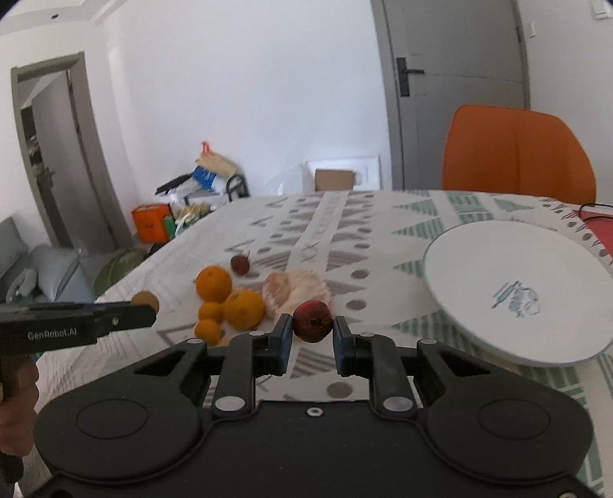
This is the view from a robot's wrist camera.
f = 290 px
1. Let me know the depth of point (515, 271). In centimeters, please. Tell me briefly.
The camera is separated from point (515, 271) by 25.0 centimetres.
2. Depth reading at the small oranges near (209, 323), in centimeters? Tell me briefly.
In camera coordinates, the small oranges near (209, 323) has a depth of 24.5 centimetres.
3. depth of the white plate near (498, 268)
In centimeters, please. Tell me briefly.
From where the picture was taken, the white plate near (498, 268) is about 25.8 centimetres away.
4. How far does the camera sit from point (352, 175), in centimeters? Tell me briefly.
The camera is separated from point (352, 175) by 168.1 centimetres.
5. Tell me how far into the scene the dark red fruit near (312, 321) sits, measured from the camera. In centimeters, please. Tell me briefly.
The dark red fruit near (312, 321) appears at a camera distance of 12.6 centimetres.
